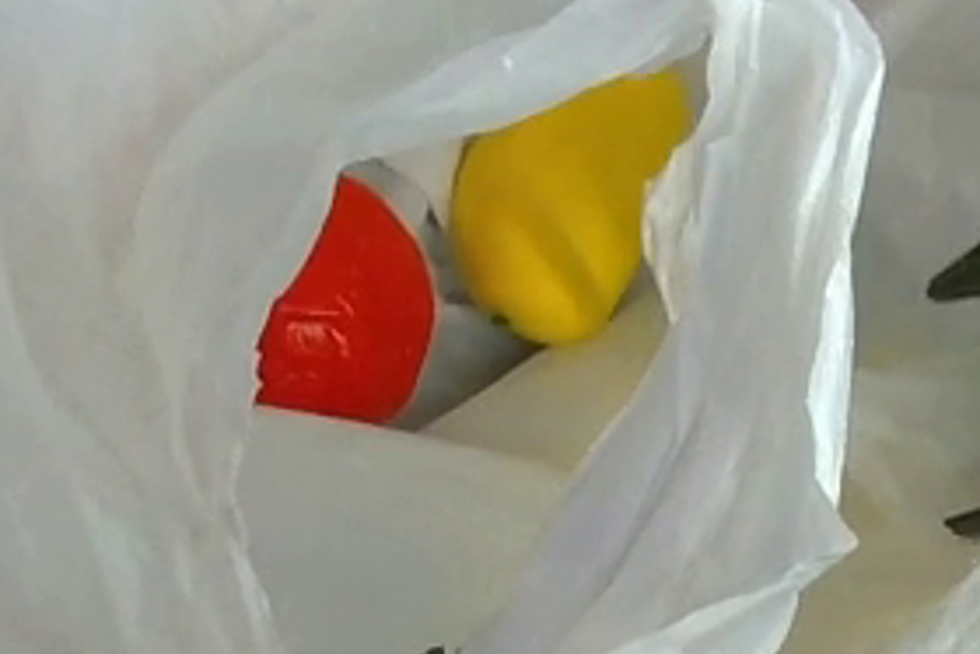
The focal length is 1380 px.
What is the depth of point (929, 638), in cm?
31.0
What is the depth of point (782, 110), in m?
0.116
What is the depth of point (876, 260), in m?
0.354
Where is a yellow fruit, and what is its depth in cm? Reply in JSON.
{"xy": [551, 194], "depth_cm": 40.3}
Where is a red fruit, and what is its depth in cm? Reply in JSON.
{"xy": [355, 316], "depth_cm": 35.7}
